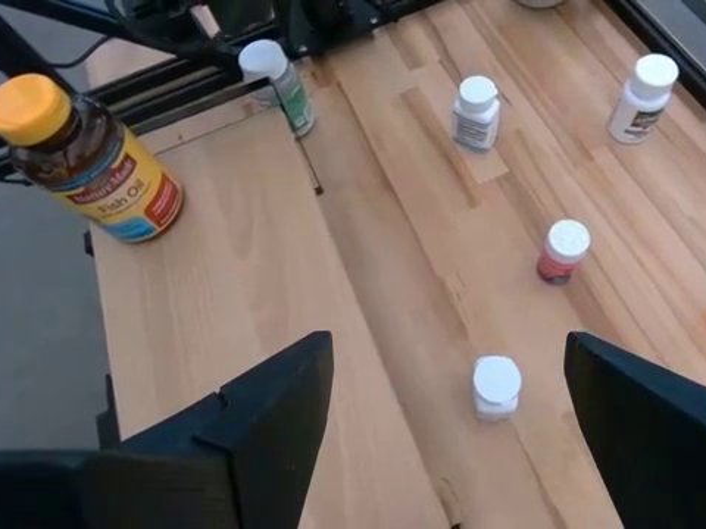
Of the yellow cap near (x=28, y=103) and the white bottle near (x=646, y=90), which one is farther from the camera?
white bottle
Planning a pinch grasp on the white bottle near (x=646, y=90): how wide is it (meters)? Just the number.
0.046
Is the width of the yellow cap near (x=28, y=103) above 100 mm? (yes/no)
no
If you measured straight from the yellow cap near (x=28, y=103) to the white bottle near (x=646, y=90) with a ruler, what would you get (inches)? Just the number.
21.1
